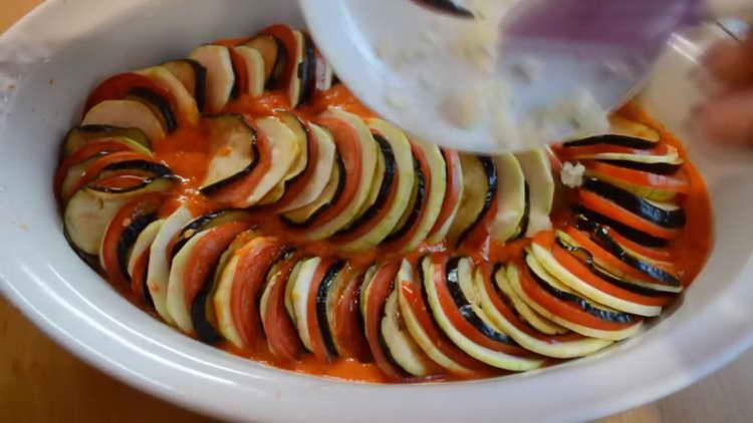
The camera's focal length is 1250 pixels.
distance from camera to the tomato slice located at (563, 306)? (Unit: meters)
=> around 0.524m
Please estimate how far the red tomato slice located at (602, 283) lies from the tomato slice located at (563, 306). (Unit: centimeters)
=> around 2.3cm
